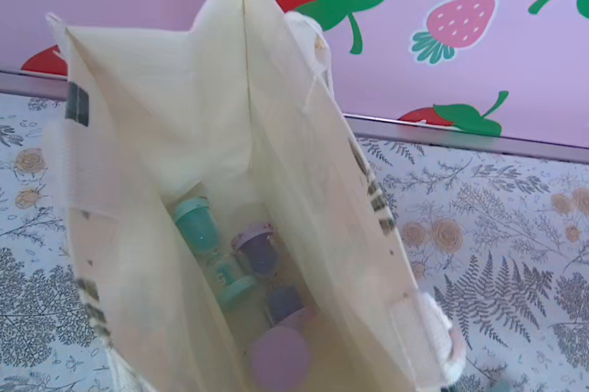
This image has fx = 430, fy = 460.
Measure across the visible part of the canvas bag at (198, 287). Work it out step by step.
Real size ~ 13.2 cm
Edges: (93, 327), (391, 217)
Size in pixels = sqrt((391 - 93)**2 + (327 - 217)**2) = 318 px
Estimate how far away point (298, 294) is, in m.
0.413
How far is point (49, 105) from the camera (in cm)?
45.7
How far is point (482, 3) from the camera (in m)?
0.406
